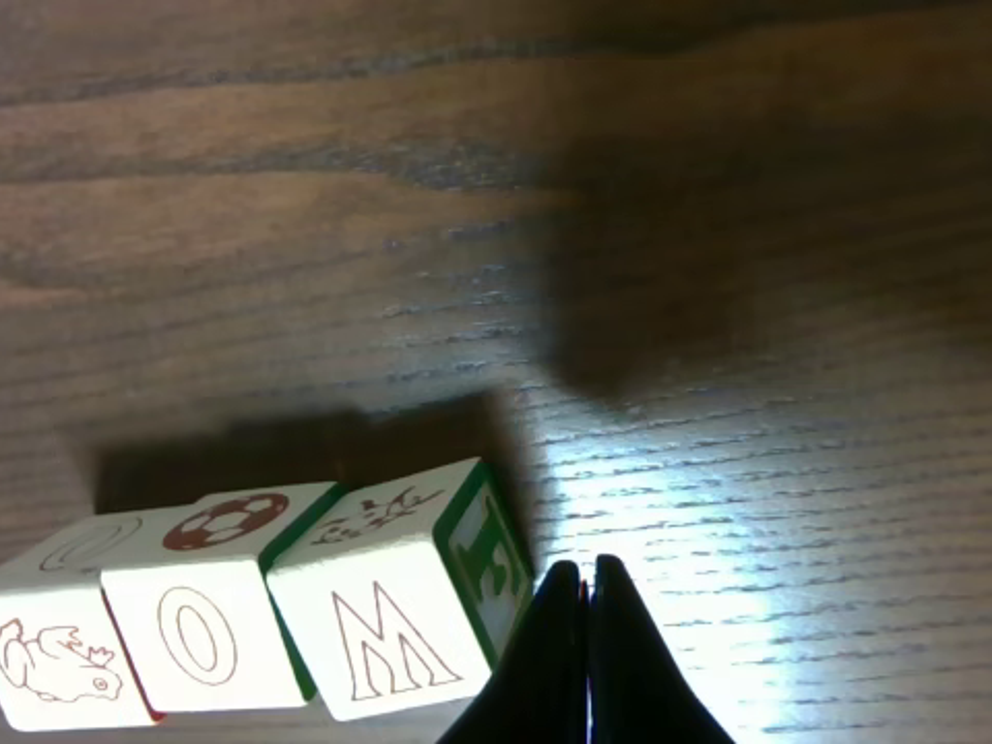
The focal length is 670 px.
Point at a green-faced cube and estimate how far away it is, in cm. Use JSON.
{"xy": [404, 581], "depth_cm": 10.2}
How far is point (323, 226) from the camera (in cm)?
12.0
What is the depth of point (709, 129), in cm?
10.6
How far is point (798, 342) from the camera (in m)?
0.11
